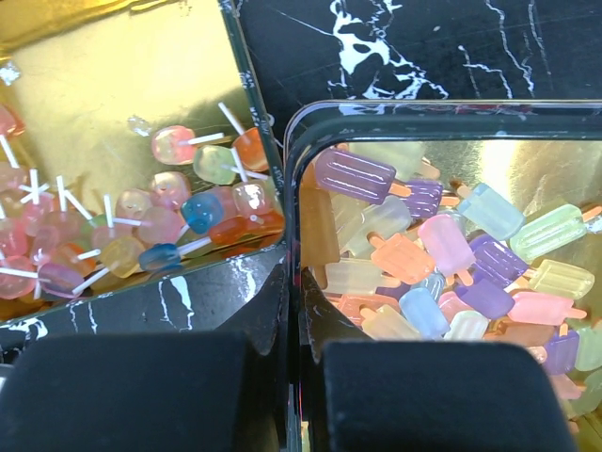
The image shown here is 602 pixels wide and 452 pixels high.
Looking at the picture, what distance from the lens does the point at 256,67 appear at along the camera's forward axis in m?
0.208

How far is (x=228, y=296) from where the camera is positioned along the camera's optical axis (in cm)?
22.9

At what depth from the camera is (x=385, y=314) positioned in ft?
0.507

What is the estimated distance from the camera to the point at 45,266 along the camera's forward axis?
0.657 feet

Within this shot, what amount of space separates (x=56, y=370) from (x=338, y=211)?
116 mm

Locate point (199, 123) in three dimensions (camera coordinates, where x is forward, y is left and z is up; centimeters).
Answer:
(21.3, 6.0, 6.2)

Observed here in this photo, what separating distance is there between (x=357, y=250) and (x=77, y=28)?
8.04 inches

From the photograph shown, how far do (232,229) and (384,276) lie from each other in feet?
0.304

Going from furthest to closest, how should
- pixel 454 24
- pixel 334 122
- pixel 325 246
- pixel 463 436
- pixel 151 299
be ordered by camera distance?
1. pixel 151 299
2. pixel 454 24
3. pixel 325 246
4. pixel 334 122
5. pixel 463 436

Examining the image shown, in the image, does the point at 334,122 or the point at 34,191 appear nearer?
the point at 334,122

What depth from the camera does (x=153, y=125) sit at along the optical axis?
0.703 feet

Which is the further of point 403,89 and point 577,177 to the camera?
point 403,89

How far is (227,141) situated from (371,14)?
0.352 ft

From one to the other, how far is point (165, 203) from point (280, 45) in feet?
0.365

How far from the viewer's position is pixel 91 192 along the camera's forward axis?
22.1 centimetres

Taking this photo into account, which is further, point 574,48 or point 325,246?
point 574,48

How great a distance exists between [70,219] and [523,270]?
241 mm

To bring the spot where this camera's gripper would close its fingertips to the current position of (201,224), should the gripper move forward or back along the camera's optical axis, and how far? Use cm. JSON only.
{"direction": "forward", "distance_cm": 5.3}

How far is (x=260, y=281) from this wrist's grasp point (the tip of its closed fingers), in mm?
83

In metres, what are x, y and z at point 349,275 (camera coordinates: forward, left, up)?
(0.145, -0.019, -0.018)

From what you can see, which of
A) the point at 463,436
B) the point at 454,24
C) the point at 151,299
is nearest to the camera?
the point at 463,436

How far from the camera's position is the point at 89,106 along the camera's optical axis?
0.701ft

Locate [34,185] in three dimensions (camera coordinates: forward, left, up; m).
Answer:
(0.200, 0.148, 0.024)

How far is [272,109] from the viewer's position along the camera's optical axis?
212 mm

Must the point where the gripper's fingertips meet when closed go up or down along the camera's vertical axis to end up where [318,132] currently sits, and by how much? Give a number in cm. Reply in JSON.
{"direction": "up", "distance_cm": 5.0}

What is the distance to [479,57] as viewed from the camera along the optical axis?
0.205m

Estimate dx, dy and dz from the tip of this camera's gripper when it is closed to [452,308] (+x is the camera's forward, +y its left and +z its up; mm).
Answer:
(10, -68, -15)
